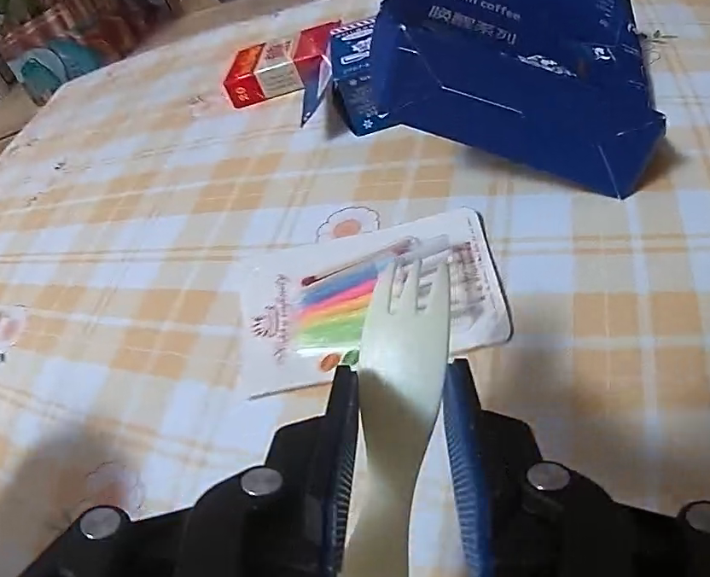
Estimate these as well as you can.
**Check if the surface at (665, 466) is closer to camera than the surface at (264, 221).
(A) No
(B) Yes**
(B) Yes

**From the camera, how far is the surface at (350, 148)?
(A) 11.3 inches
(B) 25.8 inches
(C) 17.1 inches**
(A) 11.3 inches

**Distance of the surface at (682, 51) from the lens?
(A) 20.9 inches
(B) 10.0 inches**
(B) 10.0 inches

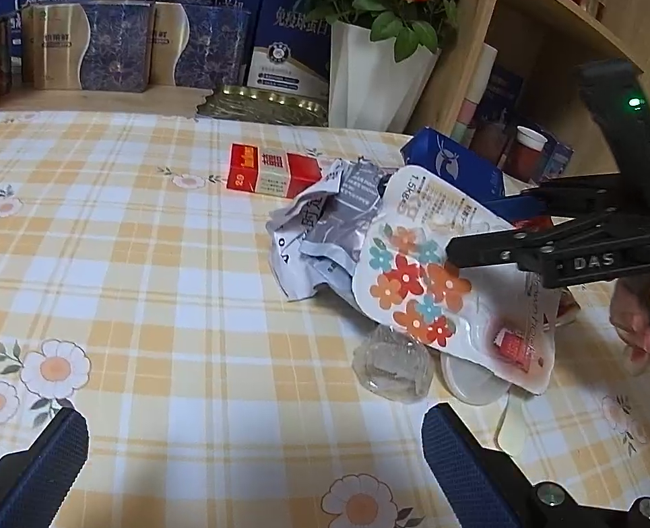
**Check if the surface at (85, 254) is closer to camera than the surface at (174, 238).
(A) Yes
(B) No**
(A) Yes

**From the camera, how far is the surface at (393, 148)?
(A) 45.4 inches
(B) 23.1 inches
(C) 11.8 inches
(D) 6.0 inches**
(B) 23.1 inches

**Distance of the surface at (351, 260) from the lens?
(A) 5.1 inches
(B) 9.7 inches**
(B) 9.7 inches

